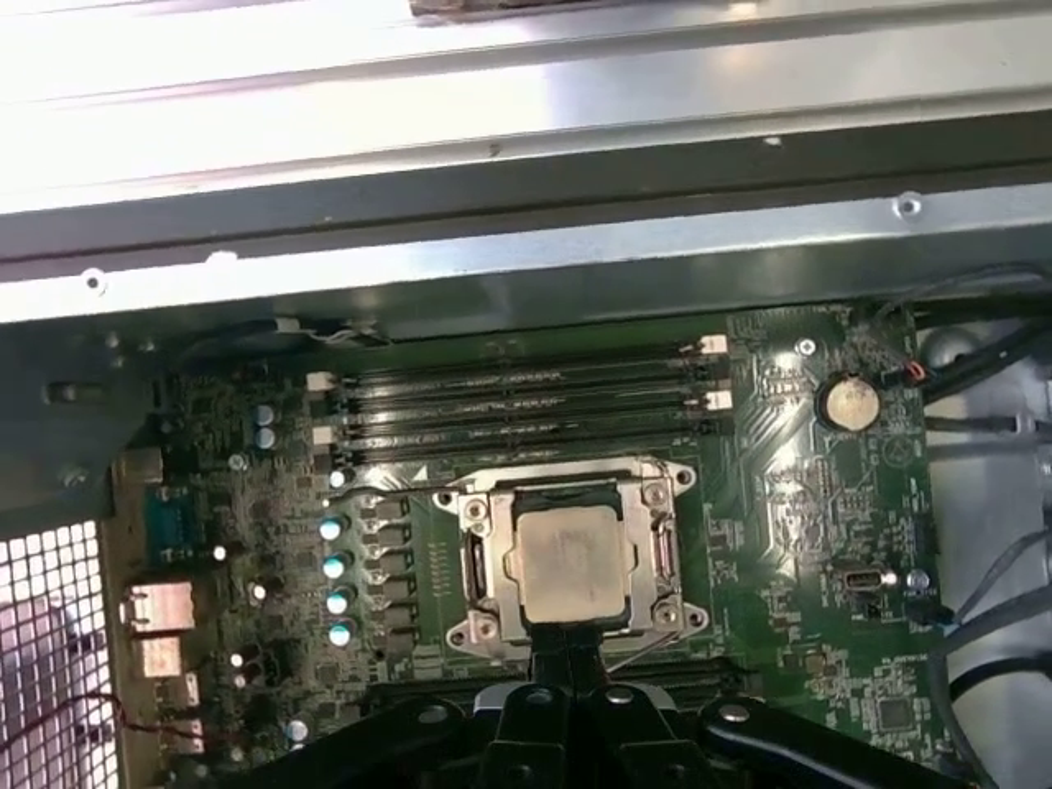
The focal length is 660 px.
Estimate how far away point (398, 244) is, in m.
0.109
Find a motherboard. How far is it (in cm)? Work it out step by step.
Pixel: (702, 484)
Endpoints: (147, 553), (932, 532)
Size in the image = √((932 − 147)² + (553 − 532)²) = 785 px
Physical size ≈ 30.1 cm
Depth = focal length × physical size ÷ size in the image = 660 × 30.1 ÷ 785 = 25.3 cm
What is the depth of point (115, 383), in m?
0.198
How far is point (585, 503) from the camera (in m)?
0.251
